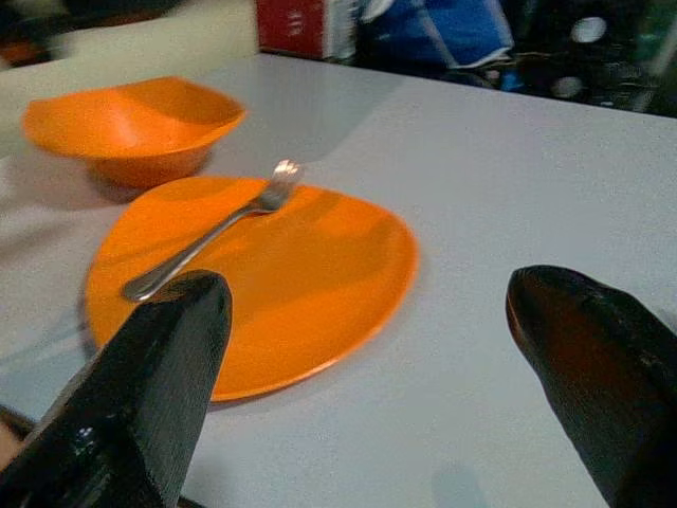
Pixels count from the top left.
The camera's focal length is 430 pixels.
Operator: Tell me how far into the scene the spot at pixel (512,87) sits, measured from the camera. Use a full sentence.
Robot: By my estimate, the spot at pixel (512,87) is 843 mm from the camera.
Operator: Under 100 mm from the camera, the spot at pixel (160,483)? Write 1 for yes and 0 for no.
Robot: 1
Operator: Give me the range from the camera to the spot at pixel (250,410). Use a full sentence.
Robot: The distance from the camera to the spot at pixel (250,410) is 211 mm.
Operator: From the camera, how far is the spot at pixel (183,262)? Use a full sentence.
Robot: The spot at pixel (183,262) is at a depth of 294 mm.
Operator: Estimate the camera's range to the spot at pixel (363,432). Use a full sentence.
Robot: The distance from the camera to the spot at pixel (363,432) comes out to 205 mm.
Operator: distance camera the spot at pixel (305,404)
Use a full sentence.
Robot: By my estimate, the spot at pixel (305,404) is 215 mm from the camera.
